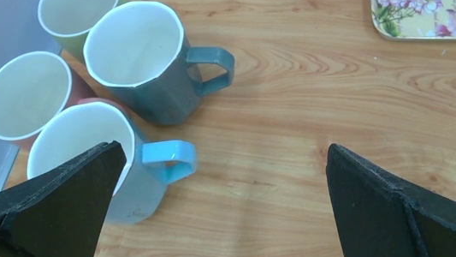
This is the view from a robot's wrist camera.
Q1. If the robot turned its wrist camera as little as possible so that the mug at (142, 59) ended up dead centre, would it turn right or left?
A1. left

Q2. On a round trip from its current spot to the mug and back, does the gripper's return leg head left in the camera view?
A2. no

